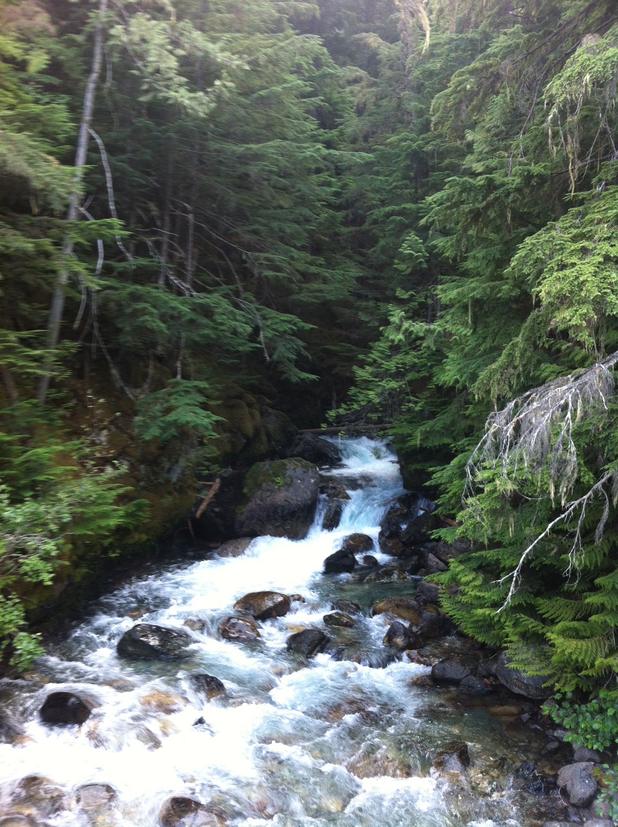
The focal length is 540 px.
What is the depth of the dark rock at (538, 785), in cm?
555.1
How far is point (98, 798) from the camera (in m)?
5.289
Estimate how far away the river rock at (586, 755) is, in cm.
566.8
